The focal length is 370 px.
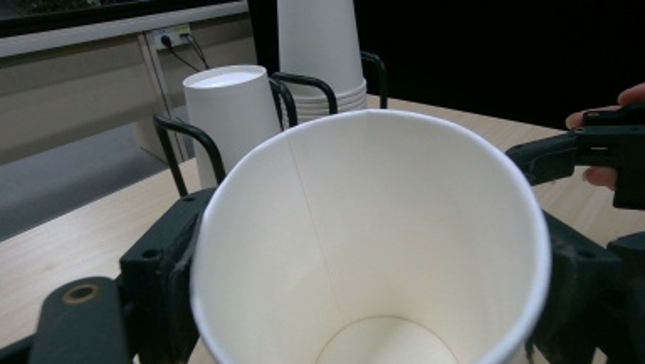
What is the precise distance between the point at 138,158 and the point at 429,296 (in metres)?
2.182

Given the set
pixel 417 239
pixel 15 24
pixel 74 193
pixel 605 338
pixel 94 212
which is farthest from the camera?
pixel 74 193

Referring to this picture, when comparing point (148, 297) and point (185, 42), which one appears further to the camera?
point (185, 42)

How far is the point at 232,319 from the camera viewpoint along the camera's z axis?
0.076 meters

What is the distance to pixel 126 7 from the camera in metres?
1.072

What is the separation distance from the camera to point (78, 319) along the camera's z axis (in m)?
0.056

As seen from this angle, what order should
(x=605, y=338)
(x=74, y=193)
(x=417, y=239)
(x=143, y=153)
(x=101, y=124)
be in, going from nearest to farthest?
1. (x=605, y=338)
2. (x=417, y=239)
3. (x=101, y=124)
4. (x=74, y=193)
5. (x=143, y=153)

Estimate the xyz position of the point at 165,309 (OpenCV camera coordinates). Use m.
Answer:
(-0.029, 0.024, 0.067)

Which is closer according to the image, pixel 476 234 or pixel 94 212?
pixel 476 234

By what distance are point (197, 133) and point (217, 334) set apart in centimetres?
15.6

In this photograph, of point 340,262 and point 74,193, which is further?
point 74,193

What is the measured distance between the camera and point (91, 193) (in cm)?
170.6

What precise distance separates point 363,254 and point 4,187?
7.821 ft

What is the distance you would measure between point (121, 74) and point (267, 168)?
169.6 centimetres

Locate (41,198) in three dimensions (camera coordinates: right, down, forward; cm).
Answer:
(-133.4, 8.0, 170.0)

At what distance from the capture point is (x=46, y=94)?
1331 millimetres

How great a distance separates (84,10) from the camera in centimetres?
98.6

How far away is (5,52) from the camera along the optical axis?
1.184 meters

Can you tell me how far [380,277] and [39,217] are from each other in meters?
1.923

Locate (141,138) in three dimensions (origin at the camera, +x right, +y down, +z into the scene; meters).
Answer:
(-1.018, -0.246, 2.040)

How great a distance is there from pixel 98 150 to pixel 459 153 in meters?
2.500

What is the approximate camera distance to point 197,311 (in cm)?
6.5

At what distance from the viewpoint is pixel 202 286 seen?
0.229 feet
